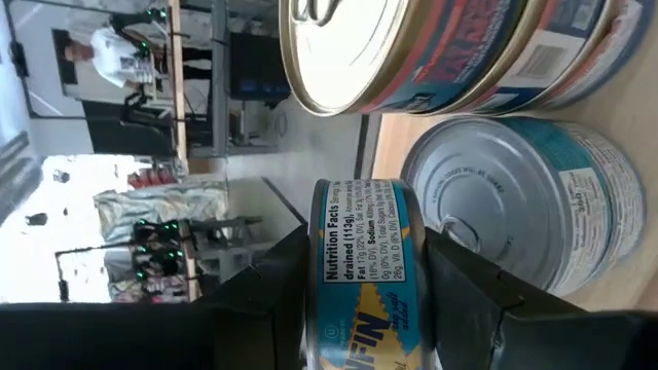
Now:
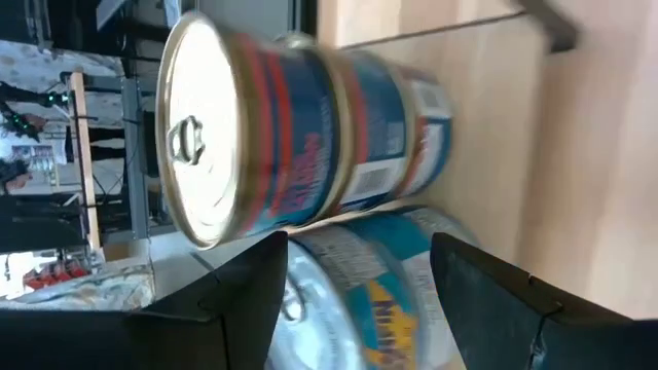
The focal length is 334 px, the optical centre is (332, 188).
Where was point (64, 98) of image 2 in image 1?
[162, 14]
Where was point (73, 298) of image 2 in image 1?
[164, 201]
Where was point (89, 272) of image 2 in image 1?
[176, 181]
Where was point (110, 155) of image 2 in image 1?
[198, 76]
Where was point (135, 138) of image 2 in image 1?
[221, 59]
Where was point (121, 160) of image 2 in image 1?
[208, 81]
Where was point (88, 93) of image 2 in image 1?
[183, 10]
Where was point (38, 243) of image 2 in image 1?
[138, 148]
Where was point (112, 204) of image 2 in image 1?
[198, 120]
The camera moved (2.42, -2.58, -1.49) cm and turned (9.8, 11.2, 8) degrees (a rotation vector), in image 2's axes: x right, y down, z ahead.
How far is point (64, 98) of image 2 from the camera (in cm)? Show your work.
In image 1: (162, 14)
Lens distortion: small
With the camera's turn undone = (162, 14) rotated by (-9.8, -11.2, -8) degrees = (64, 94)
Shift in y = 94 - 98 = -4 px, too small to triangulate
Depth by eye ≈ 243.7 cm
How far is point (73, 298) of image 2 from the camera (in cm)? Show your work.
In image 1: (164, 201)
Lens distortion: small
With the camera's turn undone = (164, 201) rotated by (-9.8, -11.2, -8) degrees = (74, 297)
Shift in x = 74 - 73 = 1 px, too small to triangulate
Depth by eye ≈ 375.7 cm
